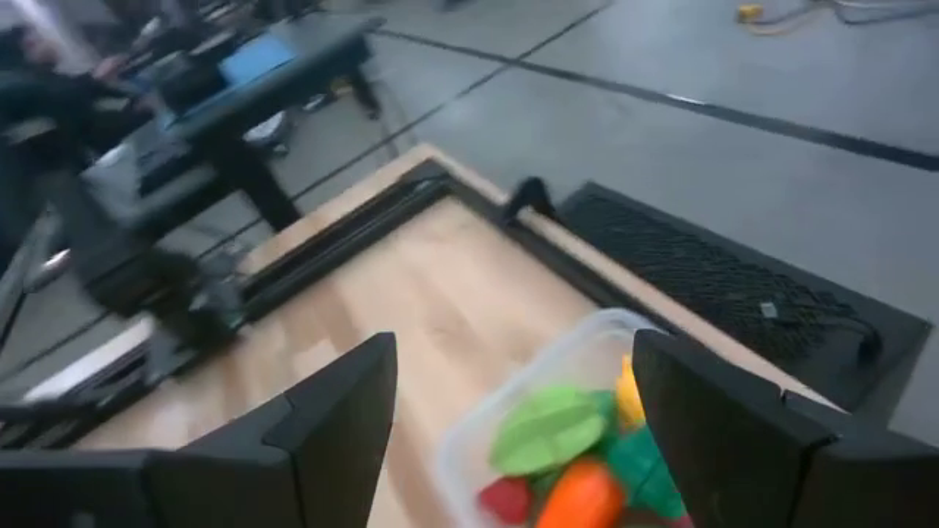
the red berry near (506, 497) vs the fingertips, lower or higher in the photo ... lower
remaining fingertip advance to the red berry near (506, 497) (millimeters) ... 134
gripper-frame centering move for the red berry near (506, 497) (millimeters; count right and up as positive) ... [11, -185]
